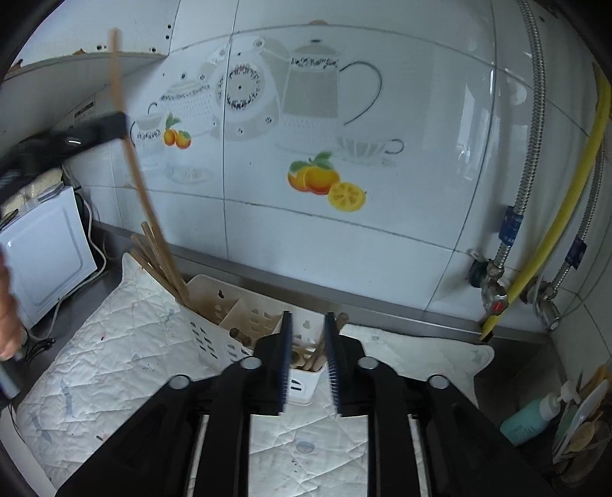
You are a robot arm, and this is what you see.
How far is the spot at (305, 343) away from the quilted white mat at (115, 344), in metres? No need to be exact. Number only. 0.36
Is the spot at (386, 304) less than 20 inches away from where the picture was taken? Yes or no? yes
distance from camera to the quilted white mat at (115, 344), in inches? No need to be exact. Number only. 12
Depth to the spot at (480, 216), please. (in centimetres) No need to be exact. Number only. 23
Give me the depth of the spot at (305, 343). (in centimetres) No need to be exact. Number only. 28
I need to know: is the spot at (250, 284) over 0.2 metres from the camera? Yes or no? yes
